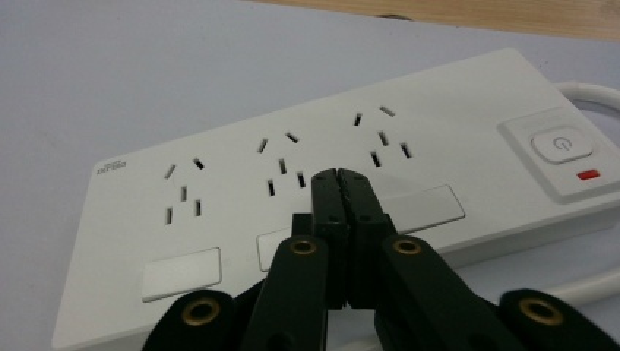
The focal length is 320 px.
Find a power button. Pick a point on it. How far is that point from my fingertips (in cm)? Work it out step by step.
Where the fingertips would meet: pixel (334, 199), depth ≈ 11.2 cm
Power button: pixel (560, 144), depth ≈ 11.5 cm
Forward = object depth − fingertip depth = 11.5 − 11.2 = 0.3 cm
Right of the fingertips ≈ 8.3 cm
Down from the fingertips ≈ -2.0 cm
Distance = √(forward² + right² + down²) = √(0.3² + 8.3² + (-2.0)²) = 8.5 cm
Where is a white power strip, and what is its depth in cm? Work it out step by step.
Position in the image: (487, 163)
Edges: (70, 266), (595, 127)
Apparent size = √((595 − 70)² + (266 − 127)²) = 543 px
Real size ≈ 21.0 cm
Depth = focal length × real size ÷ apparent size = 320 × 21.0 ÷ 543 = 12.4 cm
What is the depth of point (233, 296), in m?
0.105
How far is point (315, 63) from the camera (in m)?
0.208
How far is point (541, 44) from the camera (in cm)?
18.2
